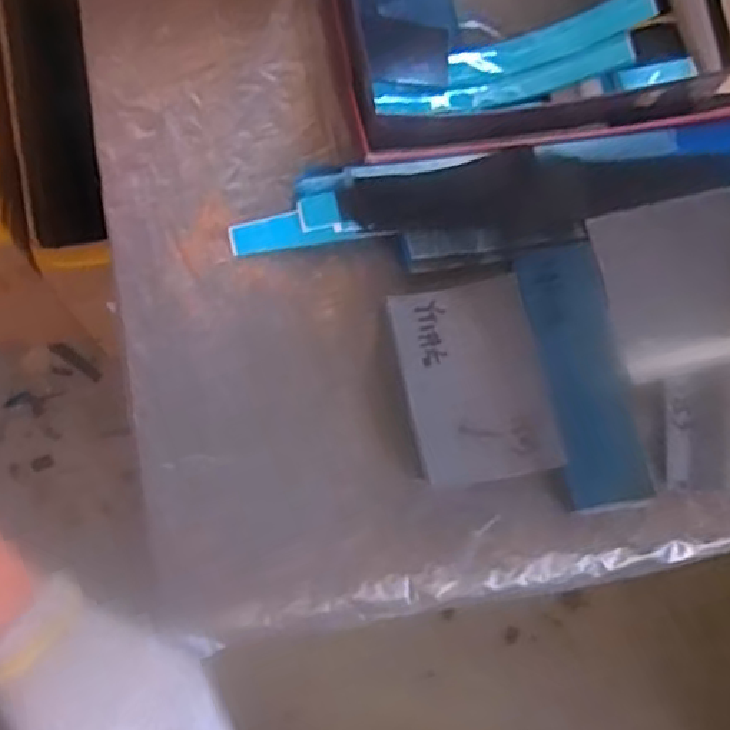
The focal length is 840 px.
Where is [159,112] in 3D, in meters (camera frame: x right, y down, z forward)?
(-0.153, -0.182, 0.590)

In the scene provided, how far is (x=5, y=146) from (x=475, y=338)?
562 mm

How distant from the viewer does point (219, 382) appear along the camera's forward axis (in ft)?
1.83

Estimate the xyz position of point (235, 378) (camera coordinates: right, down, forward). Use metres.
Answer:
(-0.092, 0.010, 0.560)

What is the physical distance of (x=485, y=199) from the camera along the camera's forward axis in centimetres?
59.4

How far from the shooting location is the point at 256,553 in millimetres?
536

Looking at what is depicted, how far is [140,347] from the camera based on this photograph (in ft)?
1.81

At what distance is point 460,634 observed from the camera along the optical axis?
4.231ft

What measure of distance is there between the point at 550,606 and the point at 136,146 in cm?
98.4

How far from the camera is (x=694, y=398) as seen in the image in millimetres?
588

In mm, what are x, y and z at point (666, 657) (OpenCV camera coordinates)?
(433, 442, 1349)

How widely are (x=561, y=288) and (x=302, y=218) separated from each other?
0.584 ft

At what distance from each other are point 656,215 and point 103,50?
1.327ft

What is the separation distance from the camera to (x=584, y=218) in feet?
1.97

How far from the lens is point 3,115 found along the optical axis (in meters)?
0.82

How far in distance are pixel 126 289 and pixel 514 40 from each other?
0.33 m

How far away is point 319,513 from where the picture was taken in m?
0.55

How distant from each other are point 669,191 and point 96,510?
993mm
